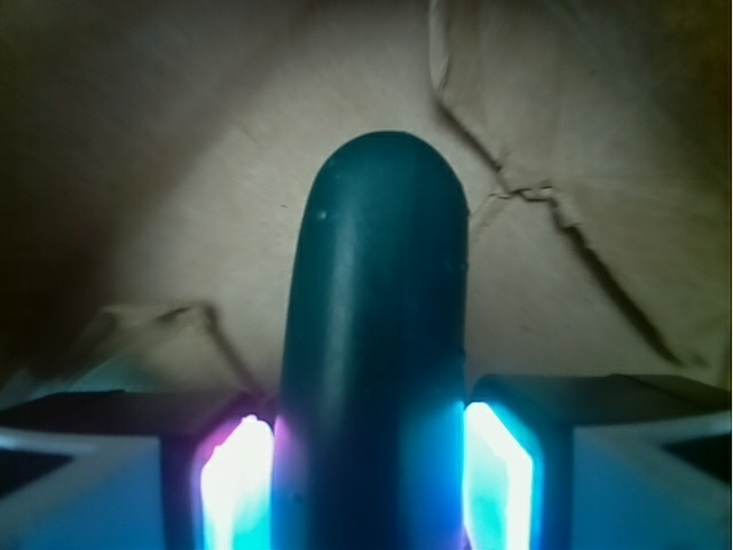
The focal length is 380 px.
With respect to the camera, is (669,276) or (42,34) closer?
(42,34)

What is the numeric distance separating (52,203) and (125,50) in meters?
0.047

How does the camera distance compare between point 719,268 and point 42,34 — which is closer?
point 42,34

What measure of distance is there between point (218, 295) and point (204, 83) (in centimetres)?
6.4

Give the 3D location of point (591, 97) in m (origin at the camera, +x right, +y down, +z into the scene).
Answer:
(0.075, -0.057, 0.111)

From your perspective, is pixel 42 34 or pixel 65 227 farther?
pixel 65 227

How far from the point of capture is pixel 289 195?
0.384ft

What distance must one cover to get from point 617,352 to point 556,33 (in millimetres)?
101

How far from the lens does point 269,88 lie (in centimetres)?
11.3

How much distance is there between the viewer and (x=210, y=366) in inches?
4.41

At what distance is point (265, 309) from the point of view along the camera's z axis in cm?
11.8

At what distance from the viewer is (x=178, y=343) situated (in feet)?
0.363

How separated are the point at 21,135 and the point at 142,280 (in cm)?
5.1

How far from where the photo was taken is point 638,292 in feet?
0.356

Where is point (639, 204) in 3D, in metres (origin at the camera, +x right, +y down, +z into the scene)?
(0.090, -0.023, 0.110)

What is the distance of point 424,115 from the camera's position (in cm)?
11.4

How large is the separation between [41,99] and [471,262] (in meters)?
0.125

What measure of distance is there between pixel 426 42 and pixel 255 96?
5.5 cm

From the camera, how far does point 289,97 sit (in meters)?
0.114

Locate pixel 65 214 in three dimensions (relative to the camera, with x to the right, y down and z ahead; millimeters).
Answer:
(-82, -19, 105)

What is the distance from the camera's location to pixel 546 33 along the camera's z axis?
4.29 inches
